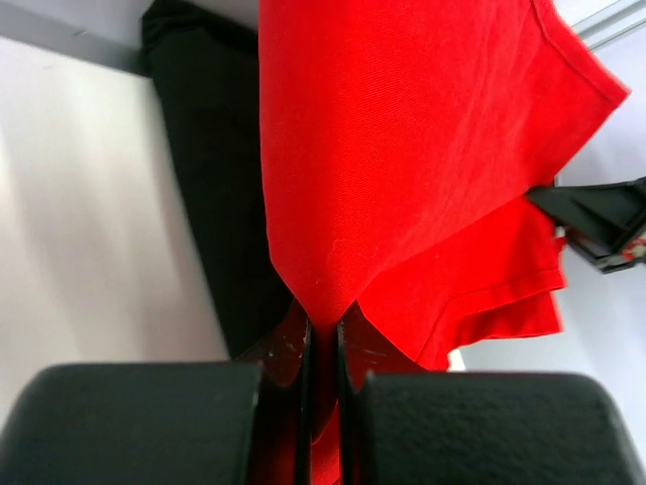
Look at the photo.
**Question:** Give me the depth of point [533, 362]. (in meters)
**Answer:** 0.484 m

**Question:** How far into the scene is point [111, 154], counting from the camera? (in meters)
**Answer:** 0.195 m

**Question:** In this image, which is closer: point [163, 308] or point [109, 462]?
**Answer:** point [109, 462]

**Question:** What's the camera's distance to point [298, 216]? (in meters)
**Answer:** 0.115 m

**Question:** Let me know the depth of point [538, 467]. (in meters)
**Answer:** 0.030 m

**Question:** Say the depth of point [482, 135]. (in meters)
**Answer:** 0.228 m

**Question:** how far apart point [163, 308] and point [482, 135]
(in meters)
**Answer:** 0.197 m

